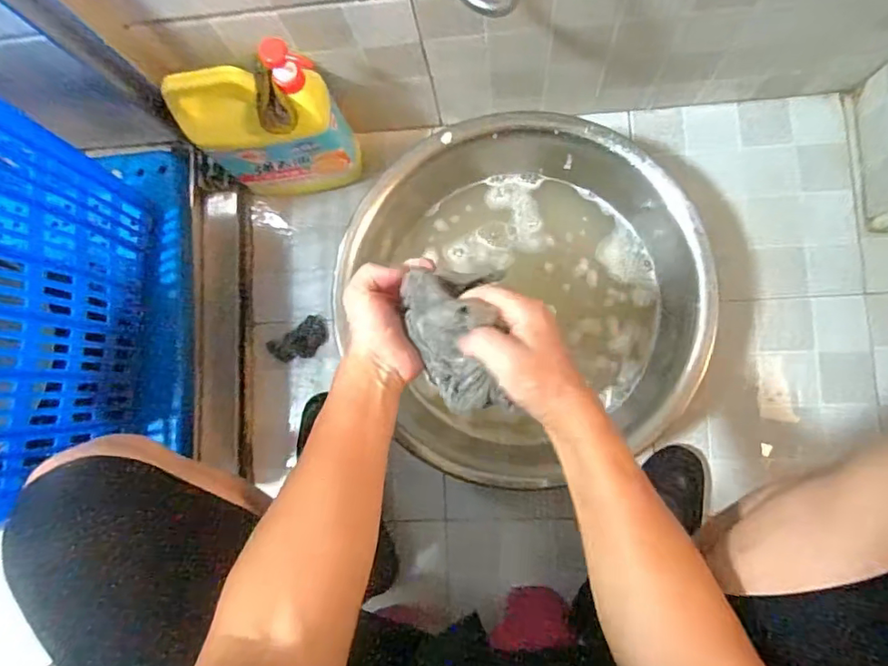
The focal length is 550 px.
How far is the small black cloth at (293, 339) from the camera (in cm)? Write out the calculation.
Endpoints: (271, 355), (325, 320)
Physical size: about 10.1 cm
Size in the image = sqrt((325 - 271)^2 + (355 - 320)^2) = 64 px
Depth = focal length * physical size / size in the image = 550 * 10.1 / 64 = 86.8 cm
